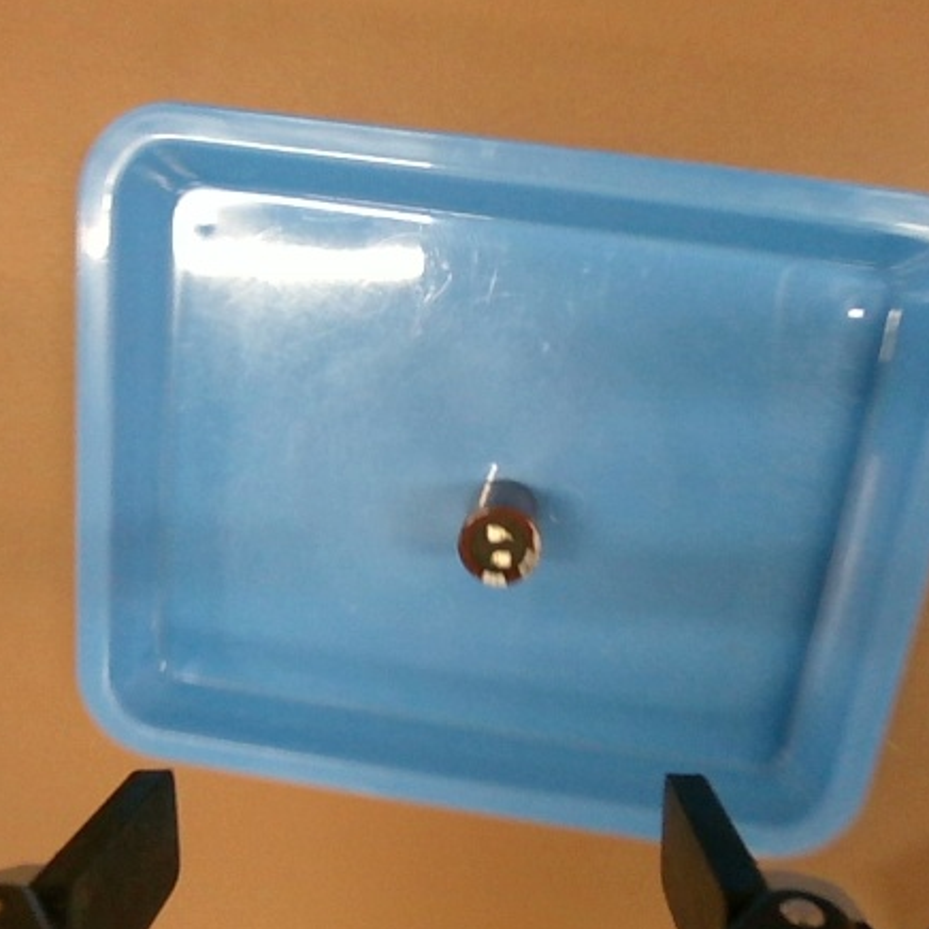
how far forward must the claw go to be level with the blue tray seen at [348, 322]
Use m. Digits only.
0.180
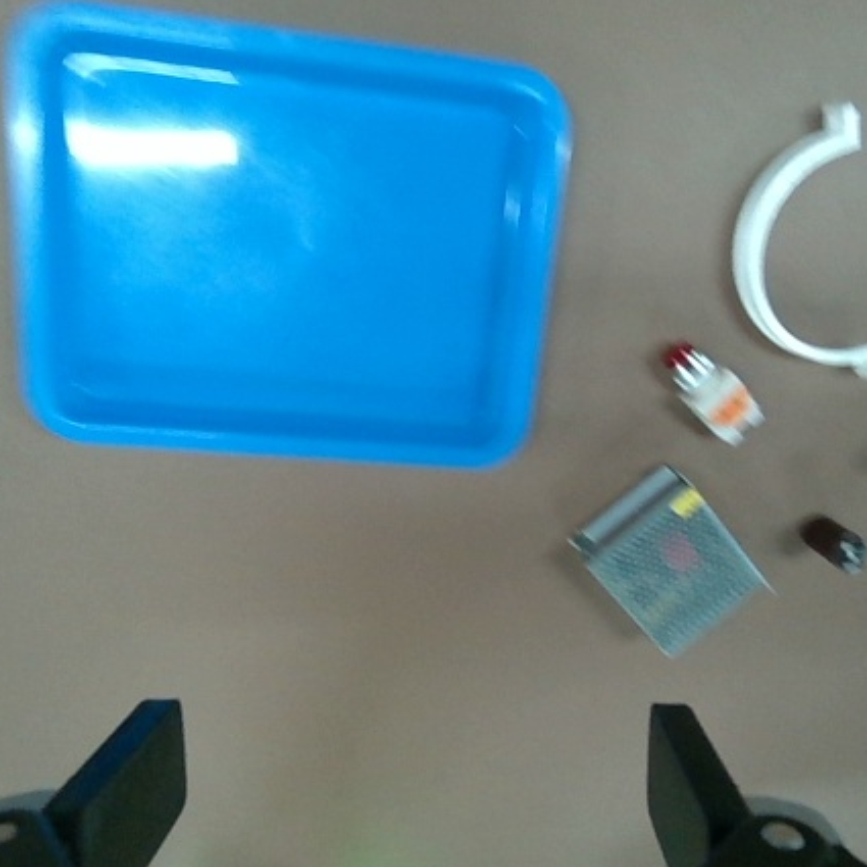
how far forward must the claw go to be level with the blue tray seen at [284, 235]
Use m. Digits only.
0.379
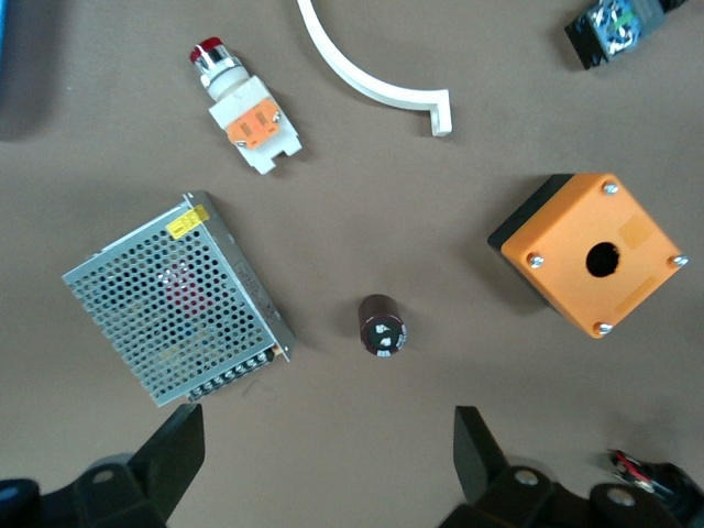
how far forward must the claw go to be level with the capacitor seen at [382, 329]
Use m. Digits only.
0.113
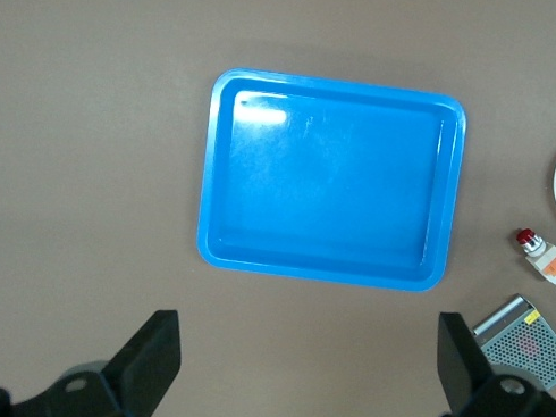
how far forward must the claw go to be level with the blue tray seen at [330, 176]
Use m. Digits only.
0.447
